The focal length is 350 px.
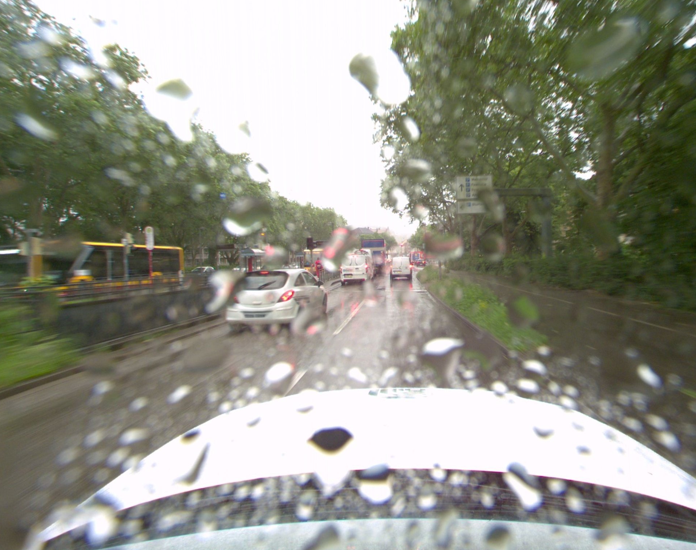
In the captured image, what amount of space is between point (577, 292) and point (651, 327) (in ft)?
18.0

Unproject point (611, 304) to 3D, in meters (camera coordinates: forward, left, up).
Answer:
(8.97, -7.32, -0.81)

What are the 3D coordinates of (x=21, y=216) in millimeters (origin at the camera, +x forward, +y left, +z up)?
(31793, 25931, 4804)

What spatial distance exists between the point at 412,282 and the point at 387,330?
1352cm

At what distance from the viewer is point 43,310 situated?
237 inches

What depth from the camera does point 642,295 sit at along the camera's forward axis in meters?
9.18

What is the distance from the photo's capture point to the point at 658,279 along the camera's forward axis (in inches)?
334

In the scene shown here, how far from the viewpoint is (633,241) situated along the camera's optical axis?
29.9 feet

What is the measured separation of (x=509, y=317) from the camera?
7.34m

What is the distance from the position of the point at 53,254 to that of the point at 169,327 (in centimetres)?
1659

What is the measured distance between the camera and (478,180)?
16.5 metres

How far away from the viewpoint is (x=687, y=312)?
7173 mm

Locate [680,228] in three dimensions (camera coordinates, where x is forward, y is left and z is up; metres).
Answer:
(7.81, -8.34, 1.14)

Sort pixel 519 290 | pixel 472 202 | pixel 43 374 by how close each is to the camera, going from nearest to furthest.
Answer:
1. pixel 43 374
2. pixel 519 290
3. pixel 472 202

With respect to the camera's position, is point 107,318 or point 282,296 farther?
point 282,296

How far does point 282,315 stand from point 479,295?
601 centimetres

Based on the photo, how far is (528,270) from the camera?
1929 cm

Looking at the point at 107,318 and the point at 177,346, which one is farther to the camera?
the point at 177,346

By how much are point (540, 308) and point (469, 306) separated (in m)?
1.91

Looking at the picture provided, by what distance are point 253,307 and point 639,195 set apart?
35.0 feet

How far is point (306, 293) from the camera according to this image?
9.13 m

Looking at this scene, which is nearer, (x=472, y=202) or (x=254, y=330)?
(x=254, y=330)

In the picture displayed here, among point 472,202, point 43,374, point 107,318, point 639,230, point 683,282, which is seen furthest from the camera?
point 472,202
